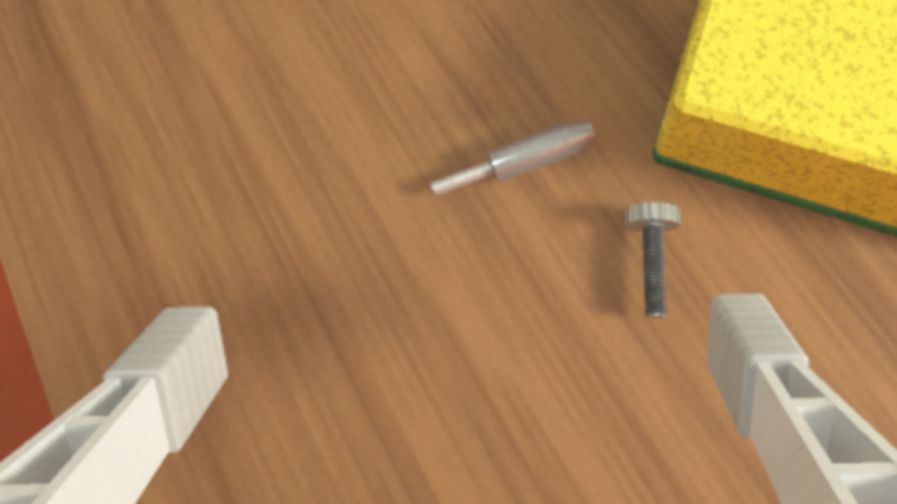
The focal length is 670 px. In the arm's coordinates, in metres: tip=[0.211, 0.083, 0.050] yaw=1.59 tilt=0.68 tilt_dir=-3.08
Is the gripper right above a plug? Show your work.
Plug: pixel (523, 154)
Spot straight below the gripper: (490, 358)
Gap right in the image ≈ 0.011 m
Gap up in the image ≈ 0.053 m
Image right, in the arm's axes = (cos(yaw), sin(yaw)) = (cos(1.59), sin(1.59)) = (-0.019, 1.000)
Image up, in the arm's axes = (-sin(yaw), cos(yaw)) = (-1.000, -0.019)
Move = gap right × image right + gap up × image up = 0.011 × (-0.019, 1.000) + 0.053 × (-1.000, -0.019) = (-0.053, 0.010) m
Target = tip + move = (0.211, 0.083) + (-0.053, 0.010) = (0.158, 0.093) m
Distance to move = √((-0.053)² + 0.010²) = 0.054 m
Lined up (within 0.02 m)? 0.054 ≥ 0.02, so no
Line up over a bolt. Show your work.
Bolt: pixel (653, 250)
Spot straight below the gripper: (490, 358)
Gap right in the image ≈ 0.043 m
Gap up in the image ≈ 0.025 m
Image right, in the arm's axes = (cos(yaw), sin(yaw)) = (cos(1.59), sin(1.59)) = (-0.019, 1.000)
Image up, in the arm's axes = (-sin(yaw), cos(yaw)) = (-1.000, -0.019)
Move = gap right × image right + gap up × image up = 0.043 × (-0.019, 1.000) + 0.025 × (-1.000, -0.019) = (-0.026, 0.043) m
Target = tip + move = (0.211, 0.083) + (-0.026, 0.043) = (0.185, 0.126) m
Distance to move = √((-0.026)² + 0.043²) = 0.050 m
Lined up to begin with (within 0.02 m)? 0.050 ≥ 0.02, so no
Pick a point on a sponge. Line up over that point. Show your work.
Sponge: pixel (890, 92)
Spot straight below the gripper: (490, 358)
Gap right in the image ≈ 0.095 m
Gap up in the image ≈ 0.053 m
Image right, in the arm's axes = (cos(yaw), sin(yaw)) = (cos(1.59), sin(1.59)) = (-0.019, 1.000)
Image up, in the arm's axes = (-sin(yaw), cos(yaw)) = (-1.000, -0.019)
Move = gap right × image right + gap up × image up = 0.095 × (-0.019, 1.000) + 0.053 × (-1.000, -0.019) = (-0.055, 0.094) m
Target = tip + move = (0.211, 0.083) + (-0.055, 0.094) = (0.156, 0.177) m
Distance to move = √((-0.055)² + 0.094²) = 0.109 m
Lined up to begin with (within 0.02 m)? 0.109 ≥ 0.02, so no
